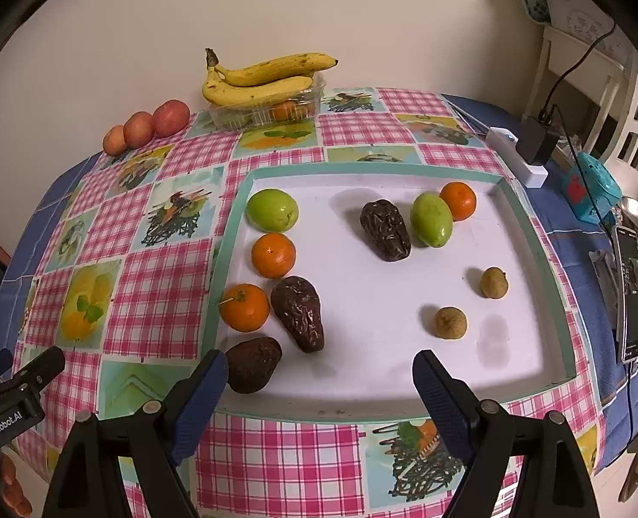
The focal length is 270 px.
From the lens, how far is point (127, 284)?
0.769 ft

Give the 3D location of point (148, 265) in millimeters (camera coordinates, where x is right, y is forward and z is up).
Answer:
(-187, 245, -3)

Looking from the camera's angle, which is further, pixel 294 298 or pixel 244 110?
pixel 244 110

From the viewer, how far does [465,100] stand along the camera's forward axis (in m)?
0.44

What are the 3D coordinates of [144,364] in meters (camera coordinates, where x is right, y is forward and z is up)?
(-0.158, 0.184, -0.091)

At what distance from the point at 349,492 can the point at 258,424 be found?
3.24 inches

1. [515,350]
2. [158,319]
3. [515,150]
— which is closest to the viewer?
[515,350]

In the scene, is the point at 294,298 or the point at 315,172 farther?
the point at 315,172

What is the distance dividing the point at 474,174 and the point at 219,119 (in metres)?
0.37

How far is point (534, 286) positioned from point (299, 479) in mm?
265

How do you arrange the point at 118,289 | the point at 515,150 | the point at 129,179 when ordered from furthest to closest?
the point at 129,179 → the point at 515,150 → the point at 118,289

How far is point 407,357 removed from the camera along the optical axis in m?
0.18

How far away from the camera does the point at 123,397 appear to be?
0.543ft

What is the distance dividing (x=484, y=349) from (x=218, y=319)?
211mm

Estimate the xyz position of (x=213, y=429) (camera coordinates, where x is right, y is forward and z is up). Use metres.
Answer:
(-0.079, 0.155, -0.125)

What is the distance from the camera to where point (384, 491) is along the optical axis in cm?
12.2

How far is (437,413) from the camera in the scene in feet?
0.25

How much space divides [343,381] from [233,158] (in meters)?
0.30

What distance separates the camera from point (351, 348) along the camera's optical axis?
184 mm

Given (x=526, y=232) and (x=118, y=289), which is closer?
(x=526, y=232)

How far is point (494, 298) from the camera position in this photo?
0.19m

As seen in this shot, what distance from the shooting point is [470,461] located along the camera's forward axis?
0.04m

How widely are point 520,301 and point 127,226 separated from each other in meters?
0.46
